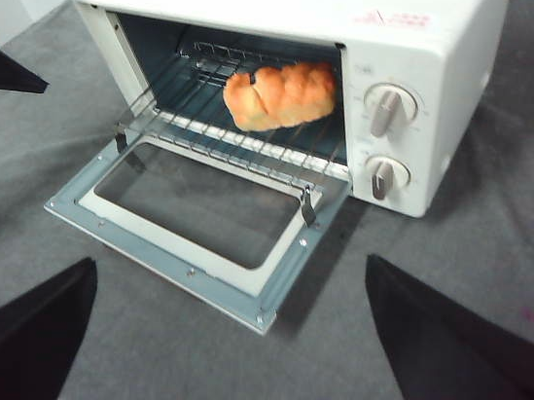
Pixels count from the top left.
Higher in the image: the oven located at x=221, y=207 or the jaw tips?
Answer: In the image, the oven located at x=221, y=207 appears higher than the jaw tips.
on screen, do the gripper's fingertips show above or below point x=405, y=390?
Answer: In the image, the gripper's fingertips are above point x=405, y=390.
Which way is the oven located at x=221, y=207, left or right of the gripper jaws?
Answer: For the oven located at x=221, y=207, it's left.
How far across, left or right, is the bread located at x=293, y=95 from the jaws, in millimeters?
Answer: Probably 56 millimeters right.
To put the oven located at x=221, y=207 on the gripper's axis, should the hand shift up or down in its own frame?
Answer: Shift down.
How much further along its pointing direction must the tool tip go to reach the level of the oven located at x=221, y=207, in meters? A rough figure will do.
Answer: That'd be 0.33 meters.
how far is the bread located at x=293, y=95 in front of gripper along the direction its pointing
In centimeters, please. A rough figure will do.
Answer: 29 centimeters more.
